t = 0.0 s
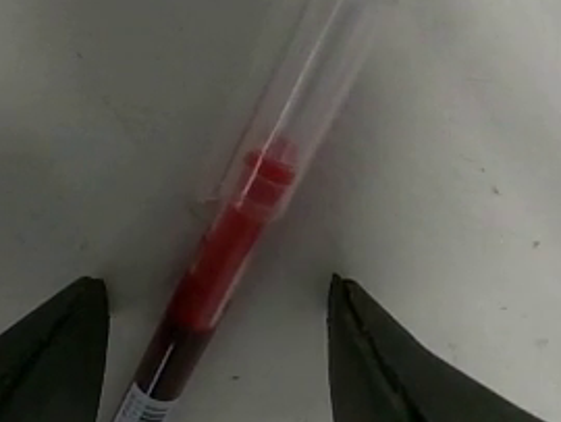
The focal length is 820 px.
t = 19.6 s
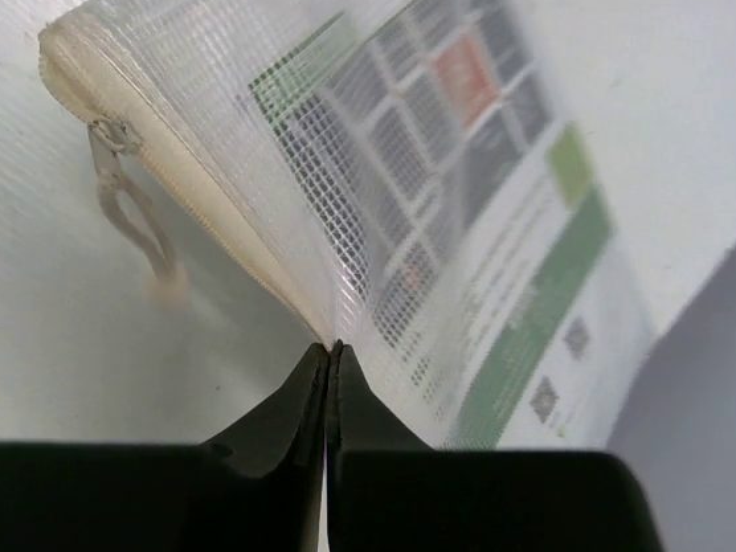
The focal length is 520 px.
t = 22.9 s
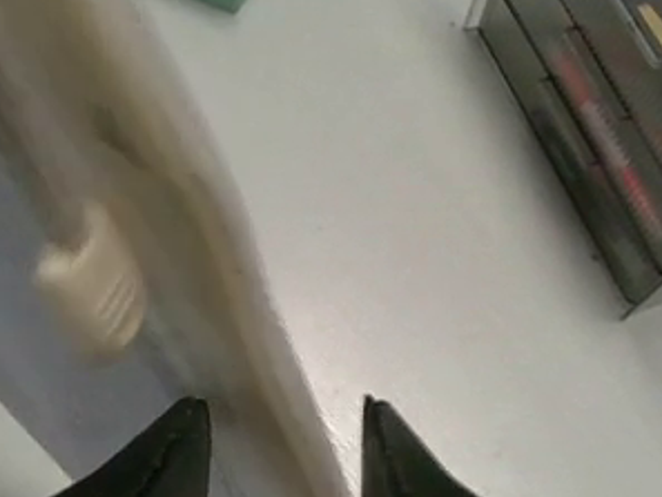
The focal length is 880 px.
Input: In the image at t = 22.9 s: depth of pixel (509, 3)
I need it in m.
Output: 0.609 m.
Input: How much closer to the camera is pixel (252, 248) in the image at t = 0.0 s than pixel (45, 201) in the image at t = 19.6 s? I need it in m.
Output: 0.066 m.
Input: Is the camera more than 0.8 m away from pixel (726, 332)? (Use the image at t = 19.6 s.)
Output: No.
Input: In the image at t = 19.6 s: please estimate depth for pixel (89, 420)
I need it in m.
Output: 0.230 m.
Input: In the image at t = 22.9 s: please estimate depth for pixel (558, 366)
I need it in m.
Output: 0.558 m.
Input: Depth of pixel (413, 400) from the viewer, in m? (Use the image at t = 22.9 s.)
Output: 0.541 m.
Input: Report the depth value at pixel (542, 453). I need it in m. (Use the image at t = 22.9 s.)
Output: 0.532 m.
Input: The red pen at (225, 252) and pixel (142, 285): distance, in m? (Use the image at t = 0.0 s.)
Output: 0.020 m.
